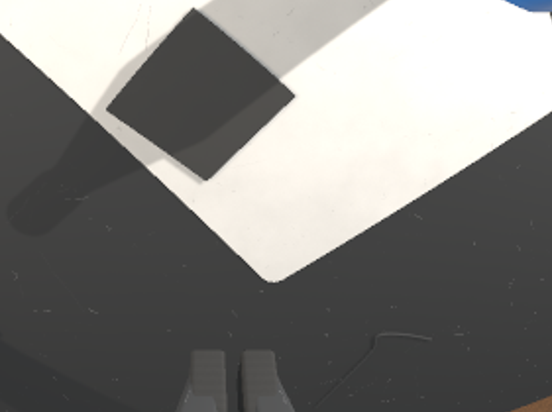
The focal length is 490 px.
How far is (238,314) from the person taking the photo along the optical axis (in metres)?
0.502

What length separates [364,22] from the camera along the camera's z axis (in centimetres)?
34.6

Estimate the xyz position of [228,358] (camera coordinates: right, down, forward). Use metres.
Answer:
(-0.051, 0.173, 0.541)

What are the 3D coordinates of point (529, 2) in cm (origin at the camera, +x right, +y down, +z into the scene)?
(12.4, -9.8, 20.5)

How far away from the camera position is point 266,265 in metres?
0.466

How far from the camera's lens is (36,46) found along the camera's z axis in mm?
313

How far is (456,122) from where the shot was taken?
0.406 m

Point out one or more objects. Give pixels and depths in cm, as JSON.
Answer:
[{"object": "tile", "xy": [199, 97], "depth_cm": 35.6}]

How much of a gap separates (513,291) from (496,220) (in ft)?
0.417

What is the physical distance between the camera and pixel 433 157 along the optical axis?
42.3 centimetres

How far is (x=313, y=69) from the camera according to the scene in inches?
14.26

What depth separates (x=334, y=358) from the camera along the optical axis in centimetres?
56.9
